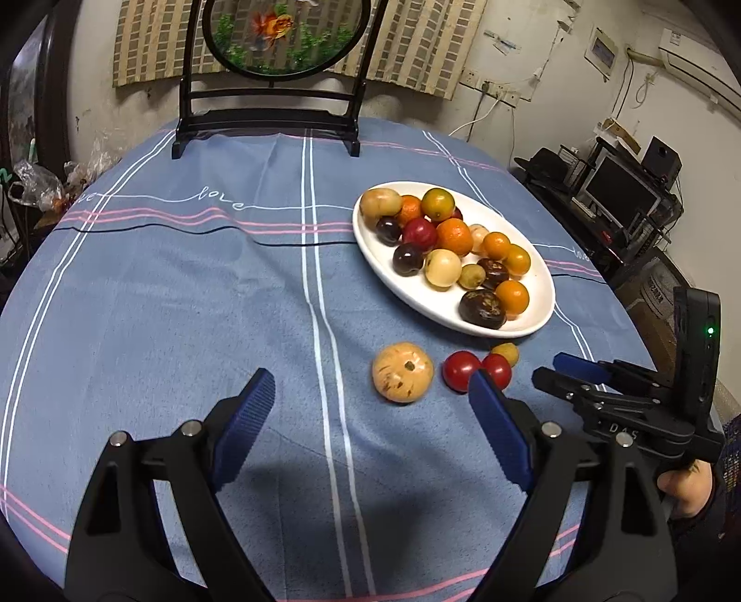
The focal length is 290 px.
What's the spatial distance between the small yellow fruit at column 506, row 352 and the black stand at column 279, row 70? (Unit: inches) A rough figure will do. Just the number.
22
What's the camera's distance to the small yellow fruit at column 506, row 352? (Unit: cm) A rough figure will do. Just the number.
23
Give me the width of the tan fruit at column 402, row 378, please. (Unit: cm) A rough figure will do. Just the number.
4
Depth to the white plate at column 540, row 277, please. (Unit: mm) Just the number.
316
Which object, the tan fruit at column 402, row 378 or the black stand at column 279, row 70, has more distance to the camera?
black stand
